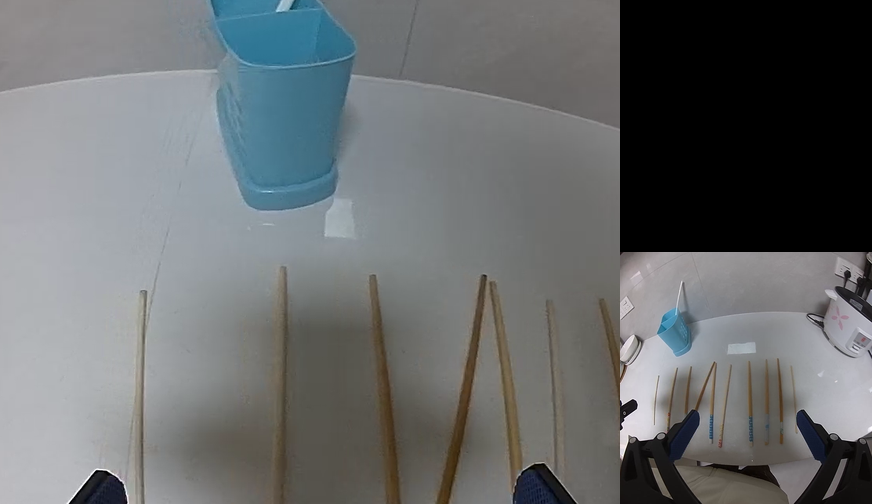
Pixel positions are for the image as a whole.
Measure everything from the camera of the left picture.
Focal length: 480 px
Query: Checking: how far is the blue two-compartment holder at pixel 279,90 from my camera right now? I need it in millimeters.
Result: Roughly 289 mm from the viewpoint.
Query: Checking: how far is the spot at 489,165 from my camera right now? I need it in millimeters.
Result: Roughly 436 mm from the viewpoint.
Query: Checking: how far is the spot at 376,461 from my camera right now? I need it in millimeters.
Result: Roughly 271 mm from the viewpoint.
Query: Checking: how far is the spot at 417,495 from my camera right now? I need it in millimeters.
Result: Roughly 260 mm from the viewpoint.
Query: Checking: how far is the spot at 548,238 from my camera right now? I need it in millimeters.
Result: Roughly 389 mm from the viewpoint.
